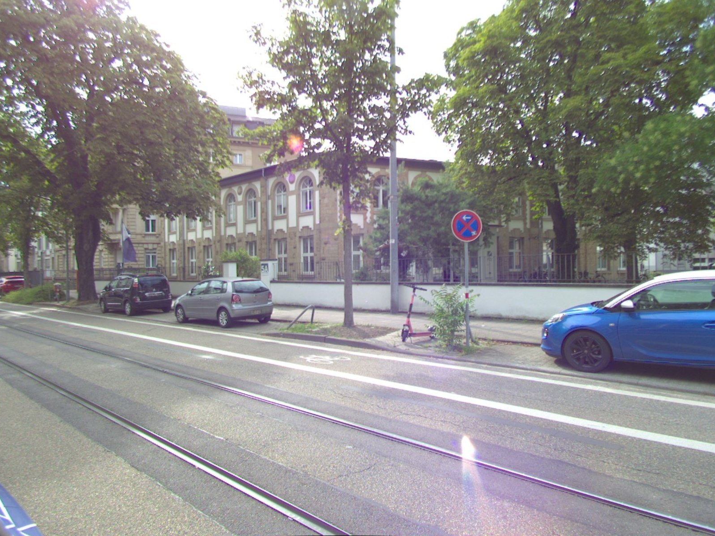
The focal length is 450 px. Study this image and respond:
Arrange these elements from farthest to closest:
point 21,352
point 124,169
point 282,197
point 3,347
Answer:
1. point 282,197
2. point 124,169
3. point 3,347
4. point 21,352

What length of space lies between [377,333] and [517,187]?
1274 centimetres

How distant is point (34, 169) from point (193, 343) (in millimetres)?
18839

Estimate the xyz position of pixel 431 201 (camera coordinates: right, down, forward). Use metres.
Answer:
(3.39, -2.97, 20.67)

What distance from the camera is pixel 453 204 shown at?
19.9m

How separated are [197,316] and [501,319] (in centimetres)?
910

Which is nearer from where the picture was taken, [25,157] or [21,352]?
[21,352]

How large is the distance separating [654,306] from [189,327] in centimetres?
1223

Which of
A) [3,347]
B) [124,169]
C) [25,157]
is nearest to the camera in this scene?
[3,347]

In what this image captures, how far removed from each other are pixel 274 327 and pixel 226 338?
2331 mm

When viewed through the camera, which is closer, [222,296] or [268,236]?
[222,296]

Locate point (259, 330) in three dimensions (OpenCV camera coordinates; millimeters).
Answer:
(-2771, 1704, 12501)

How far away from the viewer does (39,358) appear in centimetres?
794

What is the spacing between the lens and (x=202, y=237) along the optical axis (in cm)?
3417

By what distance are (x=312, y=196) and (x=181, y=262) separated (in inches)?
598

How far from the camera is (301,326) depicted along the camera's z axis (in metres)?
11.9

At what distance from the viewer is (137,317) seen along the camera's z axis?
17.3 m

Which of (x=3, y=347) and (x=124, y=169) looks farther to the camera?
(x=124, y=169)

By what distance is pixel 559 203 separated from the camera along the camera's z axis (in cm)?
2251

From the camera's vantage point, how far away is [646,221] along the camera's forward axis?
55.7 feet

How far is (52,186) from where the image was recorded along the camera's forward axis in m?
22.4

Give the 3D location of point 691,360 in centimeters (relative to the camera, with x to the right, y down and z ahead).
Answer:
(440, 118, 601)

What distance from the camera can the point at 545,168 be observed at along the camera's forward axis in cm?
2329
